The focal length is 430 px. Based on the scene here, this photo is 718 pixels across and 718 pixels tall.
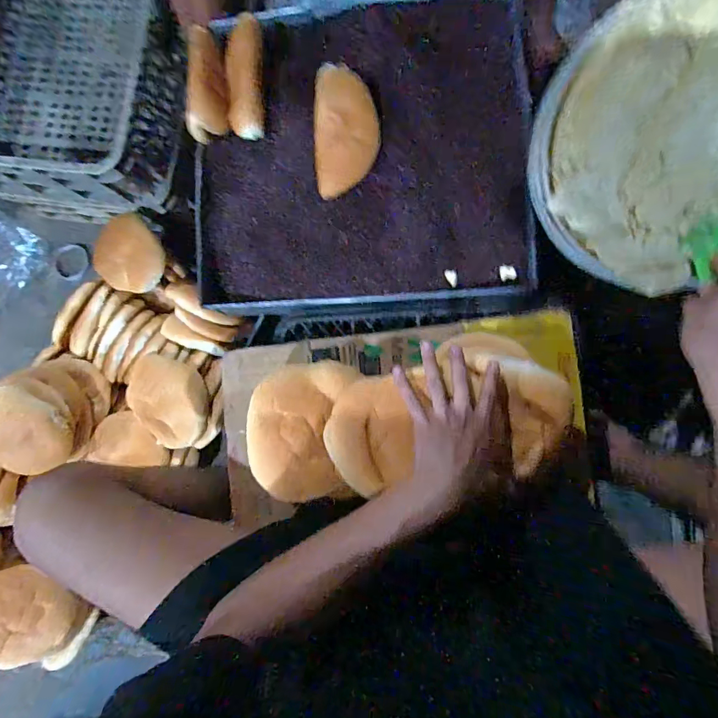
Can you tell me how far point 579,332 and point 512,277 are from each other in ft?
0.401

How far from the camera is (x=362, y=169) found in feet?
1.906

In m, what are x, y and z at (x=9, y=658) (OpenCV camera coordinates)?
(-0.596, 0.511, 0.729)

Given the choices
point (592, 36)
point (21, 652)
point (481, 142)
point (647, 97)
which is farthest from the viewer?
point (21, 652)

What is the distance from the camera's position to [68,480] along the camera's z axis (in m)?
0.495

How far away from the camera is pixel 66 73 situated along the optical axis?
0.975m

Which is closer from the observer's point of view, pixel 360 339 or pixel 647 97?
pixel 647 97

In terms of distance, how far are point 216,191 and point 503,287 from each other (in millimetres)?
448

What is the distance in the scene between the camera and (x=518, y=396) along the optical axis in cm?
46.3

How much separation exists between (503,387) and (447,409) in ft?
0.257

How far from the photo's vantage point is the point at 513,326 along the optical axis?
551 mm

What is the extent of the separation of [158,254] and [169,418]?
323mm

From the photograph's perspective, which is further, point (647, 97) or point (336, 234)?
point (336, 234)

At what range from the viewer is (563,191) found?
0.498 meters

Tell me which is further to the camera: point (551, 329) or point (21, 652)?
point (21, 652)

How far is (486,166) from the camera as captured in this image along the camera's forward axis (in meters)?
0.595

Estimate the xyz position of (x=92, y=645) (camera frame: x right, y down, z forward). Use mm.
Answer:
(-585, 628, 939)

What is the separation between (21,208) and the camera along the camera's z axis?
3.317ft

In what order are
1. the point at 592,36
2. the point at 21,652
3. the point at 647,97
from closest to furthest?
1. the point at 647,97
2. the point at 592,36
3. the point at 21,652

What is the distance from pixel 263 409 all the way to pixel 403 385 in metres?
0.167

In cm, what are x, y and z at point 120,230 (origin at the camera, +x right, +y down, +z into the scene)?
(-46.7, -25.2, 83.6)

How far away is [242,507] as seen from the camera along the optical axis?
1.919 ft

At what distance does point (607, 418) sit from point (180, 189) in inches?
34.33
